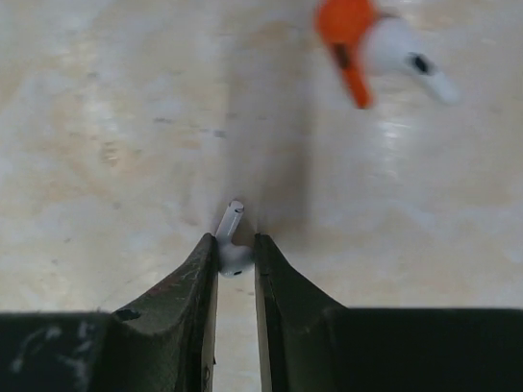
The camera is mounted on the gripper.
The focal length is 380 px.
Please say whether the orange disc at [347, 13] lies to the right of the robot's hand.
Yep.
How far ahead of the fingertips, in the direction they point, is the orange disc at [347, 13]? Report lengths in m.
Around 0.019 metres forward.
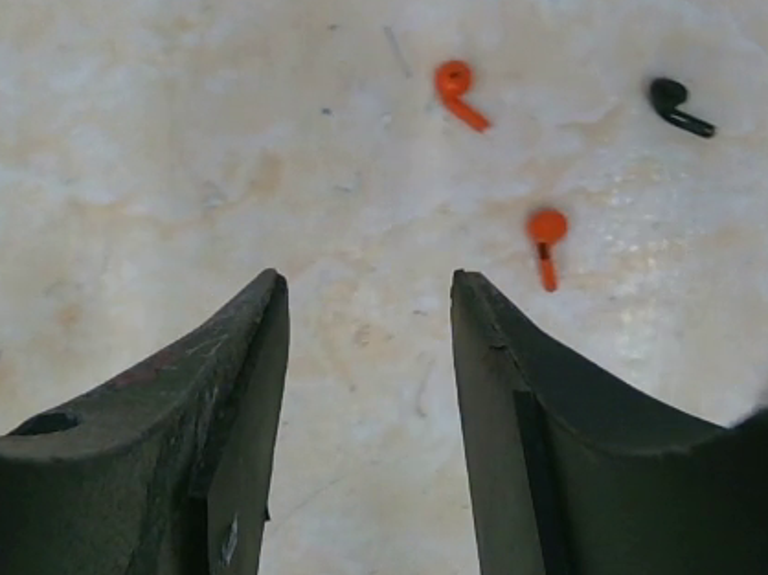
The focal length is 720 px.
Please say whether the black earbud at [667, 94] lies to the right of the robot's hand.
Yep.
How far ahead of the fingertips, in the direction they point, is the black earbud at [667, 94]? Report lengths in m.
Around 0.128 metres forward.
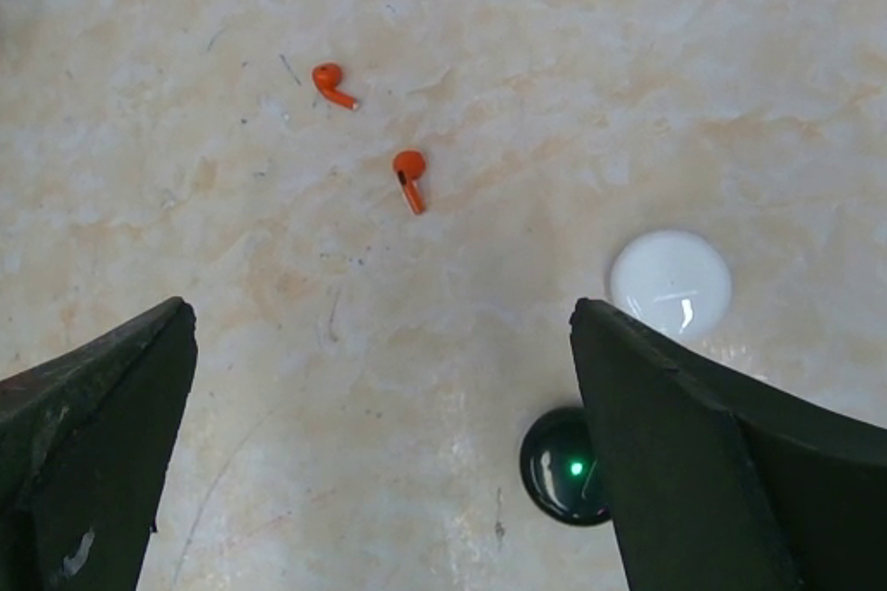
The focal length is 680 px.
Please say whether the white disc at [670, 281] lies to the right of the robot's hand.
Yep.
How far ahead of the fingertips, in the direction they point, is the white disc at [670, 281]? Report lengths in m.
Around 0.083 metres forward.
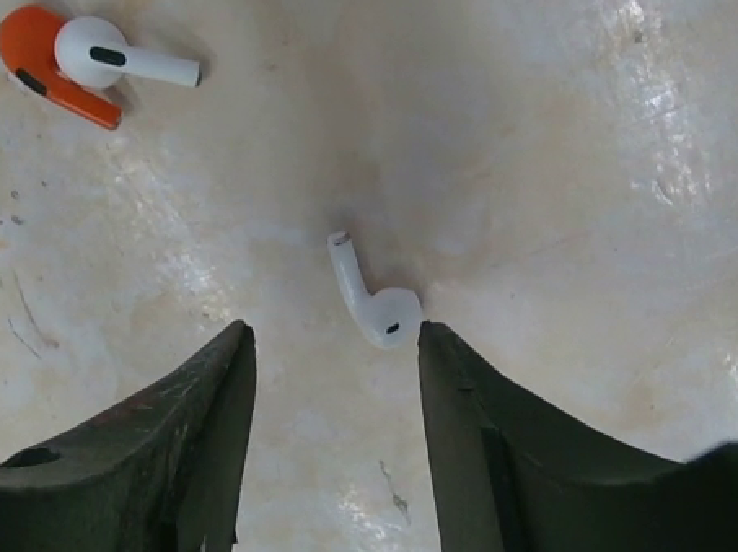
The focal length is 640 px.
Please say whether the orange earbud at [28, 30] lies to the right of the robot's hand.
Nope.
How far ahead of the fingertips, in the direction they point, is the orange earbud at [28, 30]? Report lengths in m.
Around 0.049 metres forward.
